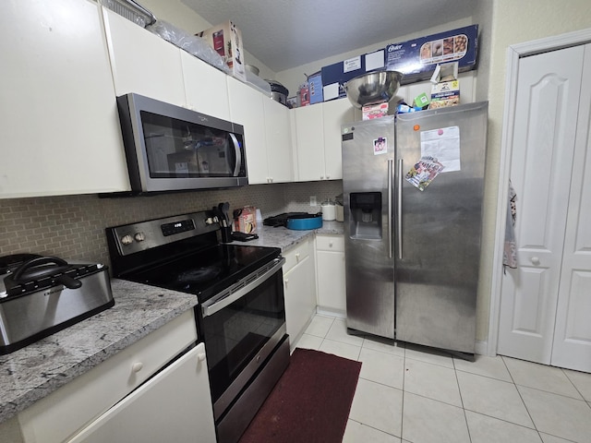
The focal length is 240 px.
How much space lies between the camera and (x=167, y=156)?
109cm

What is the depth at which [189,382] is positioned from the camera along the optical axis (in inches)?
35.6

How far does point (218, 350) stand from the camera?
1.07 metres

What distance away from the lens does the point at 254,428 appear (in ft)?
4.14

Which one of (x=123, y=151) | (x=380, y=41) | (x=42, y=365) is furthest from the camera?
(x=380, y=41)

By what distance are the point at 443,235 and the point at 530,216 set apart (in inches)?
20.6

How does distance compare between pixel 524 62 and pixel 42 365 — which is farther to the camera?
pixel 524 62

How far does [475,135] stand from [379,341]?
5.29ft

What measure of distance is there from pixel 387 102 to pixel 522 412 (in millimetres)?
2012

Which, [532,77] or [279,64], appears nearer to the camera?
[532,77]

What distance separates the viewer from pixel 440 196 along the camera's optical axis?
1.50 meters

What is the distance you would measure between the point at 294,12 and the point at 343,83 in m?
0.64

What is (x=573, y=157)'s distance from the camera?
1348 millimetres

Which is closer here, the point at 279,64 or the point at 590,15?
the point at 590,15

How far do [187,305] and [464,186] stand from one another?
1640 mm

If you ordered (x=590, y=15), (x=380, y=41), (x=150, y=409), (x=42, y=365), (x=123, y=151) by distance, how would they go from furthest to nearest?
(x=380, y=41)
(x=590, y=15)
(x=123, y=151)
(x=150, y=409)
(x=42, y=365)

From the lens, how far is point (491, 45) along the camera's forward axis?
4.65 feet

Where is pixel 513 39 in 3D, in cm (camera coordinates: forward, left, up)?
(137, -127, 106)

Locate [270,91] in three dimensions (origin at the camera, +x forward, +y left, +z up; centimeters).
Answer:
(203, 22, 112)

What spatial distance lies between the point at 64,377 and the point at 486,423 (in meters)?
1.82

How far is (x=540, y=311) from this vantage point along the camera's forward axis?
1.54 meters

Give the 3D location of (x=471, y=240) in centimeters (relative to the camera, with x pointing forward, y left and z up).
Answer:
(149, -111, -12)

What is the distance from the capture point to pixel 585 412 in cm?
125
